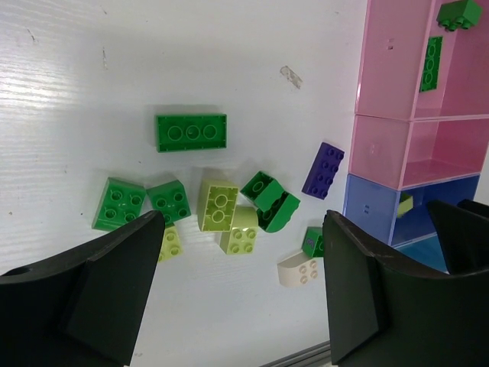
Question: In a horizontally flipped copy of this photo, which side of the green brick at (179, 131) would the dark purple lego at (328, 160) be on: left or right?
Answer: left

Question: Which direction, right or left from the camera's perspective, does the dark purple lego at (328, 160) travel if someone pushes it directly toward the green brick at (179, 131)?
Answer: left

Question: Should a planner that only sees the right half of the picture be able to grasp the pink bin at (399, 26)?
Answer: yes

